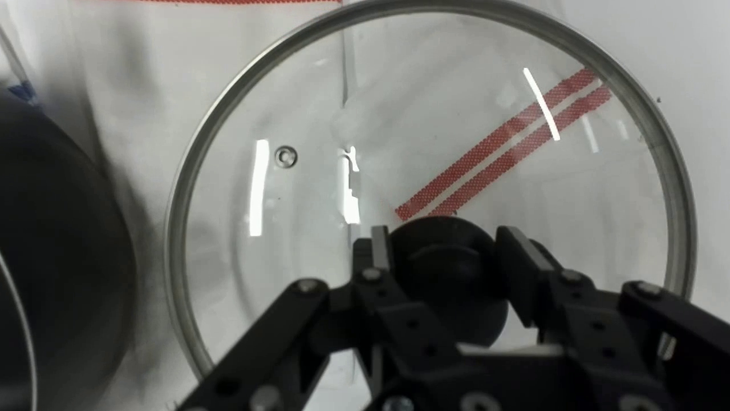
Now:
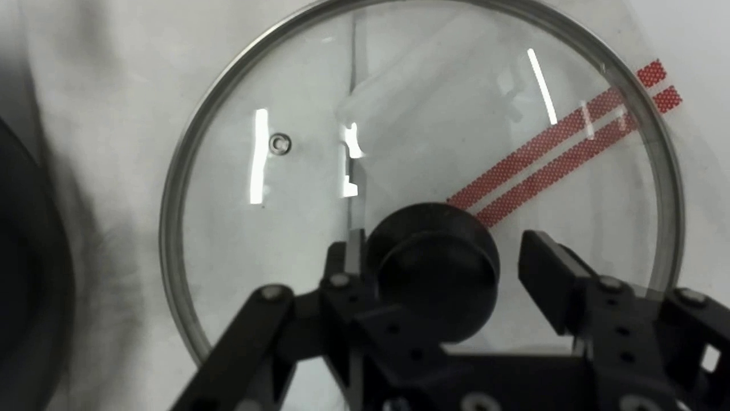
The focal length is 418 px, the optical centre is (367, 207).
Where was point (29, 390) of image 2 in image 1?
[113, 346]
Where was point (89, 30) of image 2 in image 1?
[133, 64]
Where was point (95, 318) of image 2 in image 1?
[151, 293]
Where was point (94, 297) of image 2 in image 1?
[149, 276]
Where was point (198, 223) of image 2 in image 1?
[228, 213]
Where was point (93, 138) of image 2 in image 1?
[142, 150]
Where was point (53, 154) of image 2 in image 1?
[111, 164]
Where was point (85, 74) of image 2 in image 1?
[132, 100]
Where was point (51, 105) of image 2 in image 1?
[106, 125]
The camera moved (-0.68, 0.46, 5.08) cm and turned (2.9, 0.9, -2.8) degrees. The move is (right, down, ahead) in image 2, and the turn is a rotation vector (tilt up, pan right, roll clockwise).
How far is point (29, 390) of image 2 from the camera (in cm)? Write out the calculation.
In image 1: (113, 346)
Lens distortion: small
Corrected for the turn = (113, 346) rotated by (-2.9, -0.9, 2.8) degrees = (92, 358)
Parallax in x = 92 - 29 = 63 px
Pixels from centre = 92 - 367 = -275 px
Depth = (focal length * move right - pixels from centre * move ahead) / parallax = (418 * (-0.68) - (-275) * 5.08) / 63 = (-284.24 - (-1397)) / 63 = 1112.76 / 63 = 17.7 cm
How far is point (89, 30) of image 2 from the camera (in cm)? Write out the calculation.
In image 1: (133, 64)
Lens distortion: small
Corrected for the turn = (133, 64) rotated by (-2.9, -0.9, 2.8) degrees = (135, 75)
Parallax in x = 135 - 89 = 46 px
Pixels from centre = 135 - 367 = -232 px
Depth = (focal length * move right - pixels from centre * move ahead) / parallax = (418 * (-0.68) - (-232) * 5.08) / 46 = (-284.24 - (-1178.56)) / 46 = 894.32 / 46 = 19.4 cm
